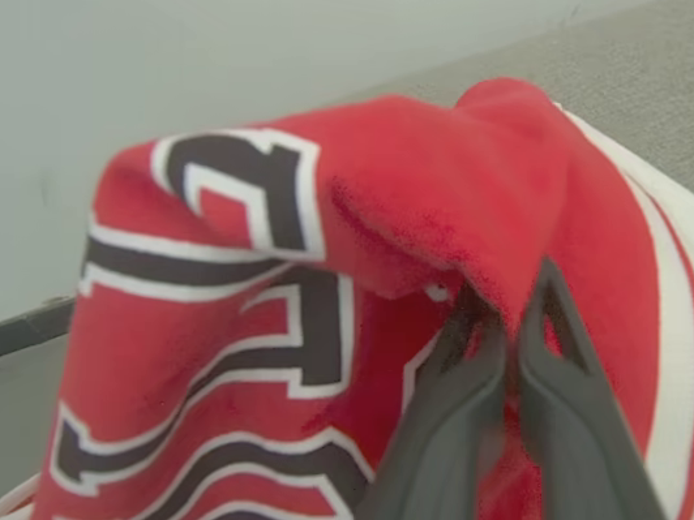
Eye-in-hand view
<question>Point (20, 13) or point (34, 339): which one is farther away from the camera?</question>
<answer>point (34, 339)</answer>
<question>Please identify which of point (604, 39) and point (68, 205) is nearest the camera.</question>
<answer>point (604, 39)</answer>
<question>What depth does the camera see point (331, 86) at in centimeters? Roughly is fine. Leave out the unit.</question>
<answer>68</answer>
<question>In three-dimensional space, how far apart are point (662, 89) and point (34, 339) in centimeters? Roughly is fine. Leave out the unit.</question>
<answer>75</answer>
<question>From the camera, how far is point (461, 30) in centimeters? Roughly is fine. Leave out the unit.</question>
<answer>66</answer>
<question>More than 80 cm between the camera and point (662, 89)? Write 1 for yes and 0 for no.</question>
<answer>0</answer>
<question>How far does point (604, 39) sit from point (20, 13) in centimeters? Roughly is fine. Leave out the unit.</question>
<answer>47</answer>
